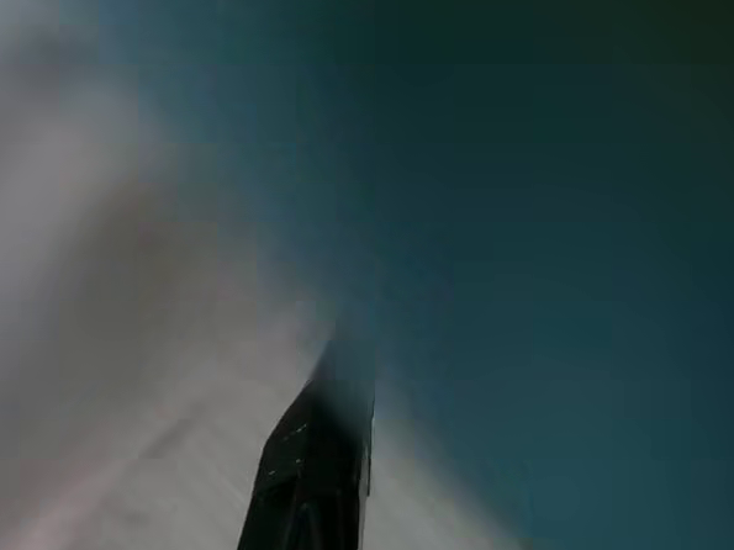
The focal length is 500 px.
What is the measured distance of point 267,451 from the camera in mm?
85

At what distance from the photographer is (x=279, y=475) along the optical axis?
7.6cm

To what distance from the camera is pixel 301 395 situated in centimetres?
9.6

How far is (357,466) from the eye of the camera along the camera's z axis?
0.08 metres

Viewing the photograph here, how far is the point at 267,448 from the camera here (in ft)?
0.28

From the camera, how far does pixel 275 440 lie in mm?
86

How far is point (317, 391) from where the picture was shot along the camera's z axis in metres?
0.09

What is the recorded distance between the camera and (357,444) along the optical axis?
8.4 centimetres

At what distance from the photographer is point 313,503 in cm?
7.1
